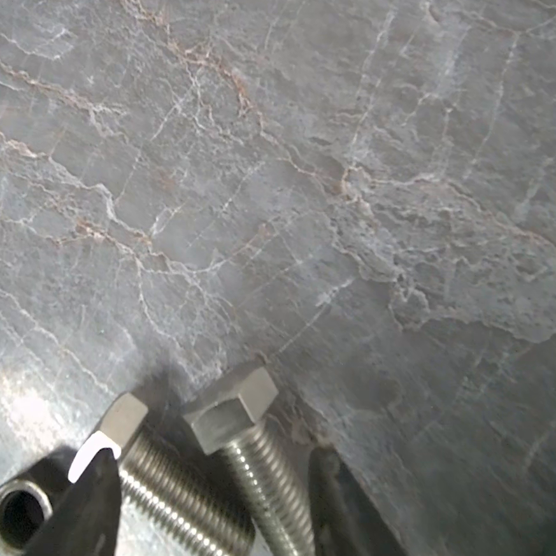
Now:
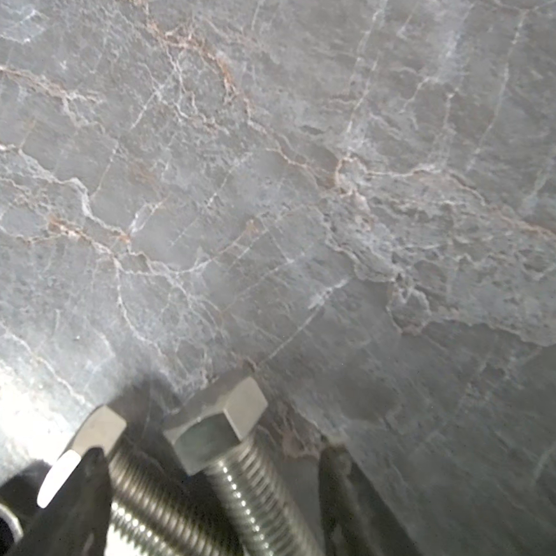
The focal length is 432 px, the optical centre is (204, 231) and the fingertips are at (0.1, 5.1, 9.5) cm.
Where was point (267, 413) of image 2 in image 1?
[276, 402]
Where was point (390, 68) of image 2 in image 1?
[393, 84]
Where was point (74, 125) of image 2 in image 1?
[100, 135]
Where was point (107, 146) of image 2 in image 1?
[131, 155]
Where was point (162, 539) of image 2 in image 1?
[180, 515]
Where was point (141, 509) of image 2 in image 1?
[161, 488]
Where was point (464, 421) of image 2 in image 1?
[460, 412]
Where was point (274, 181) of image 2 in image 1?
[284, 188]
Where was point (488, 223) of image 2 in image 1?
[483, 228]
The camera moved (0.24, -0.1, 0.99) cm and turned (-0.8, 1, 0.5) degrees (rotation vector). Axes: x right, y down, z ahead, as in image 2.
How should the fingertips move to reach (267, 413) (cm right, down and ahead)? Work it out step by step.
In image 1: (276, 402)
Lens distortion: small
With the camera's turn undone = (276, 402) rotated by (0.8, -1, -0.5) degrees = (269, 394)
Disparity in y = 394 - 413 = -19 px
Pixels from centre = 394 - 231 = 163 px
Depth = (focal length * move down - pixels from centre * move ahead) / disparity = (432 * (-0.1) - 163 * 0.99) / (-19) = (-43.2 - 161.37) / (-19) = -204.57 / (-19) = 10.8 cm
Right of the camera ≈ 1.6 cm
Down from the camera ≈ 4.2 cm
Offset = (right, down, depth) - fingertips = (1.6, 4.2, 10.8) - (0.1, 5.1, 9.5) = (1.5, -0.9, 1.3) cm
Would the fingertips close on that exact spot? maybe
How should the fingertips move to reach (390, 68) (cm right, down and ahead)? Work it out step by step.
In image 1: (393, 84)
Lens distortion: small
With the camera's turn undone = (393, 84) rotated by (0.8, -1, -0.5) degrees = (384, 77)
Disparity in y = 77 - 68 = 9 px, too small to triangulate
Depth by eye ≈ 11.5 cm
Right of the camera ≈ 5.0 cm
Down from the camera ≈ -4.1 cm
Offset = (right, down, depth) - fingertips = (5.0, -4.1, 11.5) - (0.1, 5.1, 9.5) = (4.9, -9.2, 2.0) cm
Would the fingertips close on that exact spot? no
